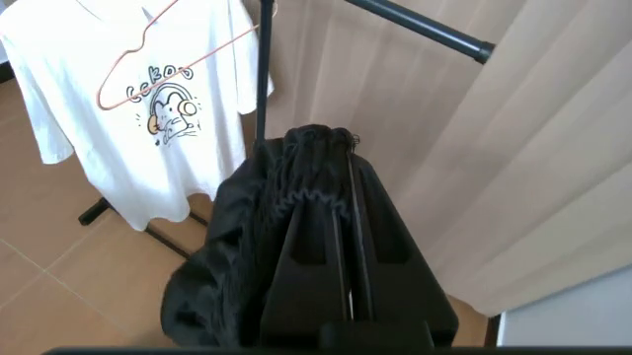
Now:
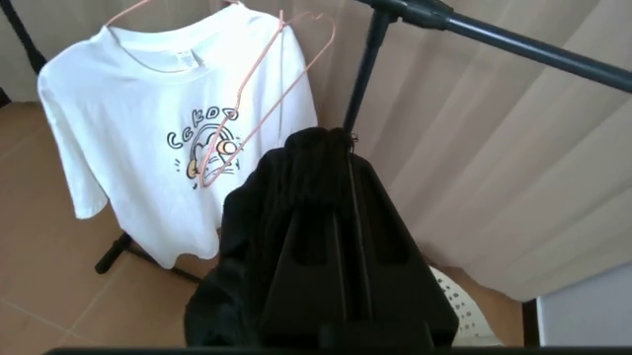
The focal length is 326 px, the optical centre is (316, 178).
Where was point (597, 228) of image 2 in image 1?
[553, 241]
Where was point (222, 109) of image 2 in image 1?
[178, 69]
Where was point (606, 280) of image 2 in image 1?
[564, 299]
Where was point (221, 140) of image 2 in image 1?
[181, 100]
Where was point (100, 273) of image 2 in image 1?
[83, 224]
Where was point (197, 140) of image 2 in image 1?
[156, 97]
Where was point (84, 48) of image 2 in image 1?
out of view
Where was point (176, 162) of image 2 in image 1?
[137, 116]
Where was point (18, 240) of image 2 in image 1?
[19, 185]
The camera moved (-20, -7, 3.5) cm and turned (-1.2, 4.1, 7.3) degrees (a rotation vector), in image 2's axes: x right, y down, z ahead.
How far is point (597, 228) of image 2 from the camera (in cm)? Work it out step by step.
Match in image 1: (553, 241)
Lens distortion: small
Without the rotation = (553, 241) rotated by (1.2, -4.1, -7.3) degrees = (524, 204)
Shift in x = 524 - 597 = -73 px
Pixels from centre = 524 - 316 = 208 px
Depth = (focal length · move right - pixels from centre · move ahead) / shift = (326 · (-20) - 208 · 3.5) / (-73) = (-6520 - 728) / (-73) = -7248 / (-73) = 99.3 cm
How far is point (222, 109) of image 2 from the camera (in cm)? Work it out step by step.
Match in image 1: (178, 69)
Lens distortion: small
Without the rotation = (178, 69) rotated by (1.2, -4.1, -7.3) degrees = (135, 78)
Shift in x = 135 - 222 = -87 px
Pixels from centre = 135 - 316 = -181 px
Depth = (focal length · move right - pixels from centre · move ahead) / shift = (326 · (-20) - (-181) · 3.5) / (-87) = (-6520 - (-633.5)) / (-87) = -5886.5 / (-87) = 67.7 cm
